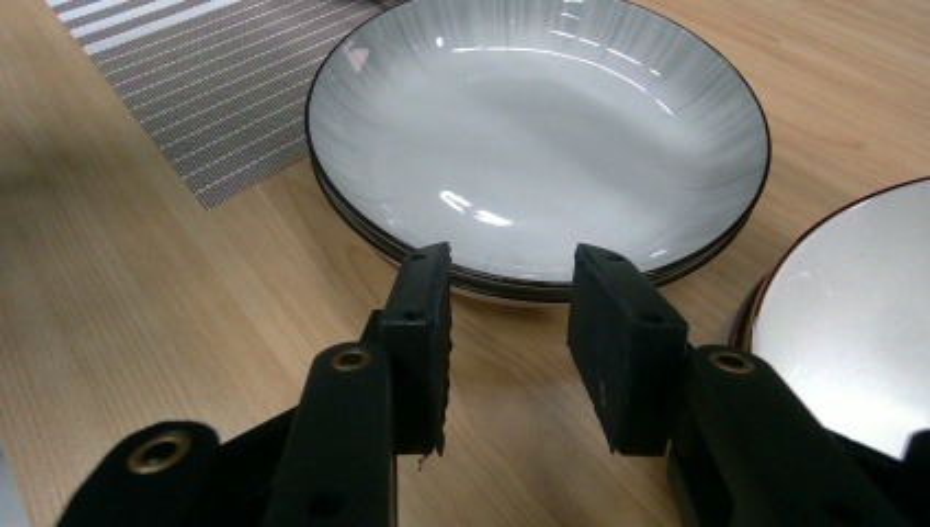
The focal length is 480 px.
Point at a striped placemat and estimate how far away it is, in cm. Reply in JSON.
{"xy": [207, 62], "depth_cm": 26.4}
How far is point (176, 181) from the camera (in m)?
0.21
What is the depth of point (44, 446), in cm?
14.9
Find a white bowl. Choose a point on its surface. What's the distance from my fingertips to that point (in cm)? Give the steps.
Where the fingertips would meet: at (501, 290), depth ≈ 11.2 cm
White bowl: at (531, 126), depth ≈ 22.1 cm
Ahead = object depth - fingertip depth = 22.1 - 11.2 = 10.9 cm
Right of the fingertips ≈ 2.3 cm
Down from the fingertips ≈ -7.0 cm
Total distance = √(ahead² + right² + down²) = √(10.9² + 2.3² + (-7.0)²) = 13.2 cm
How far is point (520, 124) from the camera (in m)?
0.22
